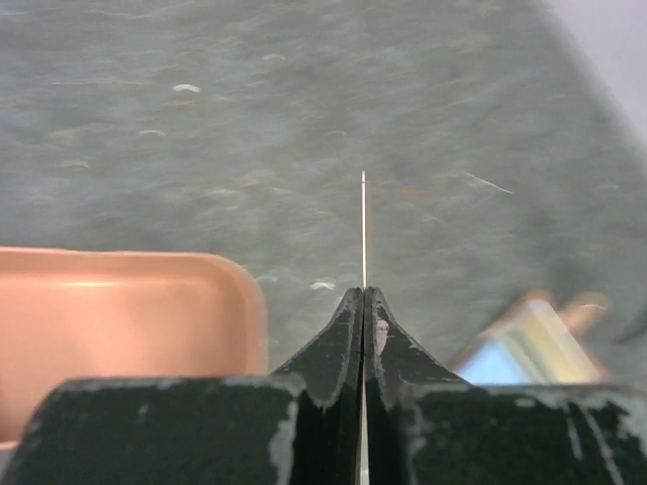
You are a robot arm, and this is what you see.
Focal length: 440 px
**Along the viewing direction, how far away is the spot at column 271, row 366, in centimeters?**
32 centimeters

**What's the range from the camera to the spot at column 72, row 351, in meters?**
0.28 meters

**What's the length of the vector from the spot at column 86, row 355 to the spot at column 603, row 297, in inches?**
19 inches

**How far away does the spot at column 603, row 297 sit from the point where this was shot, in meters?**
0.46 meters

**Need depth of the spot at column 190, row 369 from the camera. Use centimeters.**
29 centimeters

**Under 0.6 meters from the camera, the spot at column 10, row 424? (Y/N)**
Y

